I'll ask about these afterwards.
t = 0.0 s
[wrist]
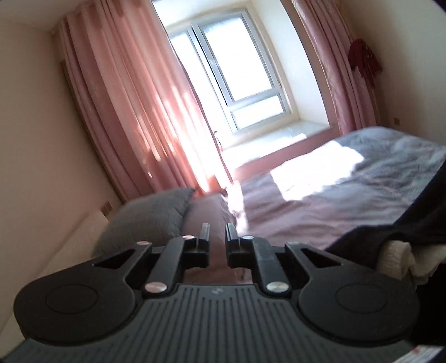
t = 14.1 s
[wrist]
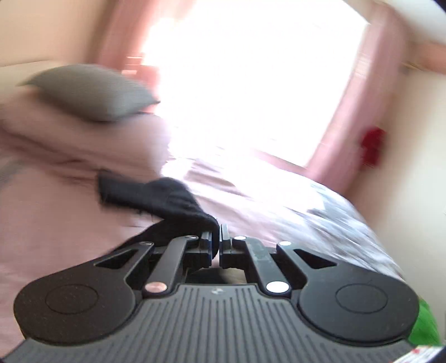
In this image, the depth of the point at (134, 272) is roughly 6.9 centimetres.
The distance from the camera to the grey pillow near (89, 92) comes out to 41.8 centimetres.
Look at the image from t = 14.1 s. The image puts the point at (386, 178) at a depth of 160.5 centimetres.
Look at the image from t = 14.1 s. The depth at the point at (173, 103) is 147.2 centimetres.
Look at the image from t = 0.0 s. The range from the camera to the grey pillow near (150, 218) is 66.4 centimetres.
